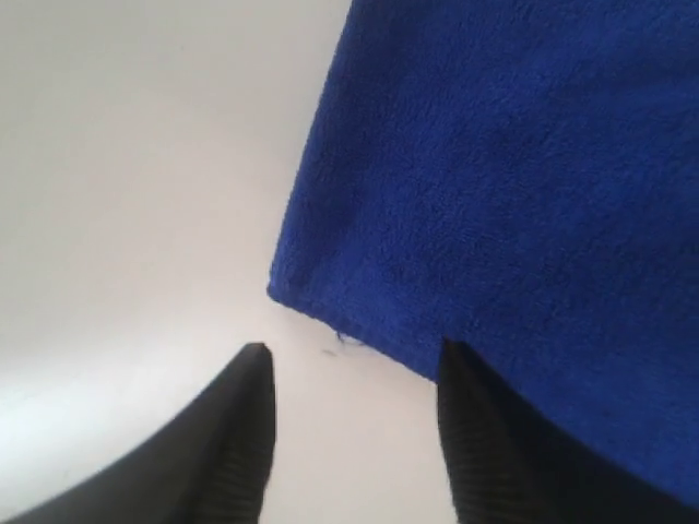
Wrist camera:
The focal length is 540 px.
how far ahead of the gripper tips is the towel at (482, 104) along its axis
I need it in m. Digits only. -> 0.055
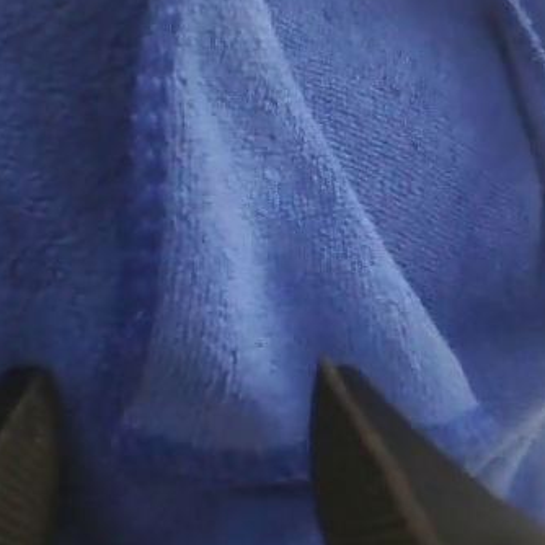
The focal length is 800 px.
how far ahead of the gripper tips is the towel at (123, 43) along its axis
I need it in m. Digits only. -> 0.013
